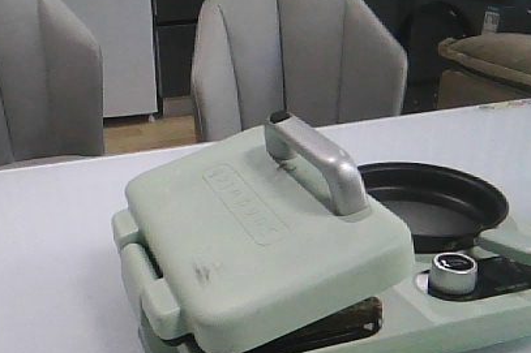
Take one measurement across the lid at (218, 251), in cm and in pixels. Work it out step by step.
Actual size ≈ 18.1 cm
Opposite edges: (137, 286), (362, 191)
Size in pixels = √((362 - 137)² + (286 - 191)²) = 244 px
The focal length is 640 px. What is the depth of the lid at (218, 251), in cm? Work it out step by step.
Depth = focal length · actual size / size in pixels = 640 · 18.1 / 244 = 47.5 cm
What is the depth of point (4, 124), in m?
1.724
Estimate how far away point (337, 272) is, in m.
0.420
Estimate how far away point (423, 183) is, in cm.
66.8
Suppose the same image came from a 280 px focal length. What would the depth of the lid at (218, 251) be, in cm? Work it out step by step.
Depth = focal length · actual size / size in pixels = 280 · 18.1 / 244 = 20.8 cm
